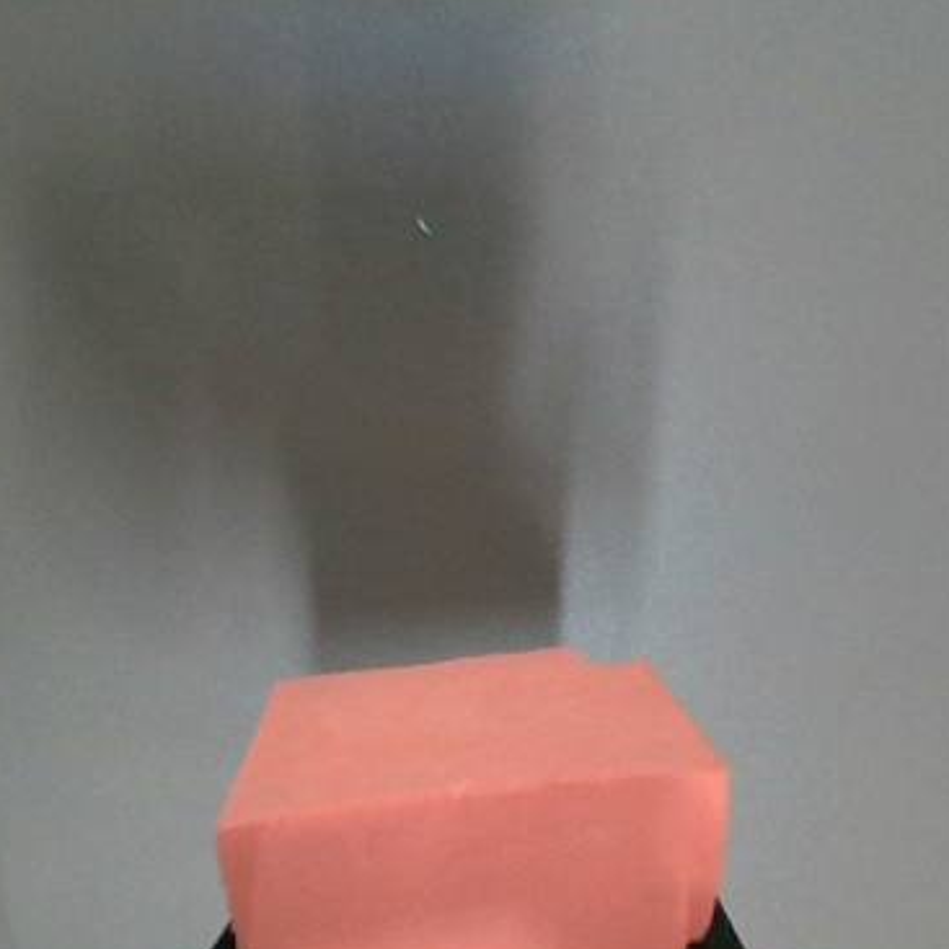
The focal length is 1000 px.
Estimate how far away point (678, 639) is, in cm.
26.1
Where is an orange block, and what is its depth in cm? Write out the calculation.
Position in the image: (471, 846)
Edges: (228, 899), (714, 899)
Apparent size = 714 - 228 = 486 px
True size: about 6.0 cm
Depth = focal length * true size / apparent size = 1000 * 6.0 / 486 = 12.3 cm
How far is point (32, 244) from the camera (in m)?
0.224
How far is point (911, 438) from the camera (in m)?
0.258
